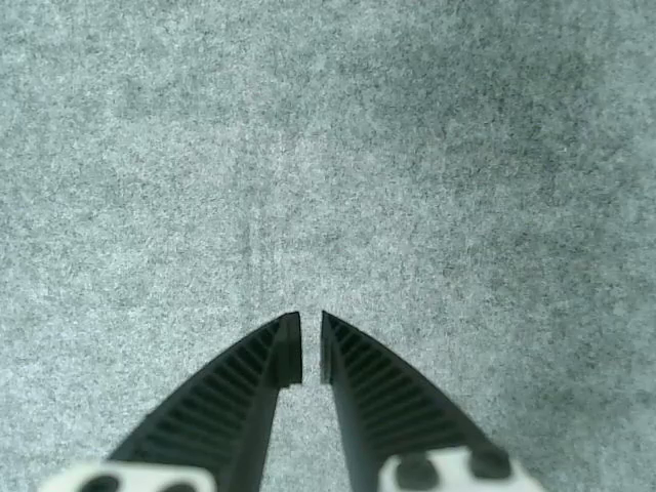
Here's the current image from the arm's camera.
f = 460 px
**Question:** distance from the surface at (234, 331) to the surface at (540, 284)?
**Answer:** 0.158 metres

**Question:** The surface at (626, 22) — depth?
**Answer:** 0.202 metres

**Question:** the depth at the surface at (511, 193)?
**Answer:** 0.221 metres

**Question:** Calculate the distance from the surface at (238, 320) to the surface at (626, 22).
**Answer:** 0.227 metres

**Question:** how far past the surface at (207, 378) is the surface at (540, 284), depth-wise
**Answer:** 0.130 metres

